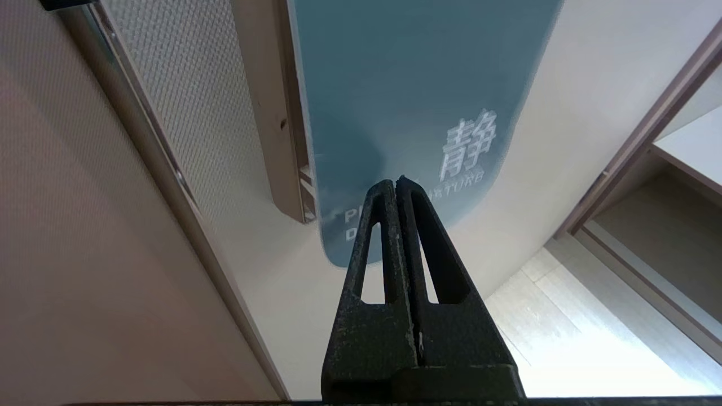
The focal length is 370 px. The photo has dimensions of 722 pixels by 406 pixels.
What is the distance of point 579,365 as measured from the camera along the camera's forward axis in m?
1.023

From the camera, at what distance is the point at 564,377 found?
1.004 meters

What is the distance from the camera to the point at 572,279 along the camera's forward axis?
116.0cm

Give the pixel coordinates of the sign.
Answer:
[406, 85]

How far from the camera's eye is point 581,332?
107.3 centimetres

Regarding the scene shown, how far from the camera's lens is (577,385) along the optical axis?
0.993 meters

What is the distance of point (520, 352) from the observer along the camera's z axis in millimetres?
1016

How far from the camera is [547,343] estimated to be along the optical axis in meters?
1.048

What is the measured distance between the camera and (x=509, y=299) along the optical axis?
3.641 ft
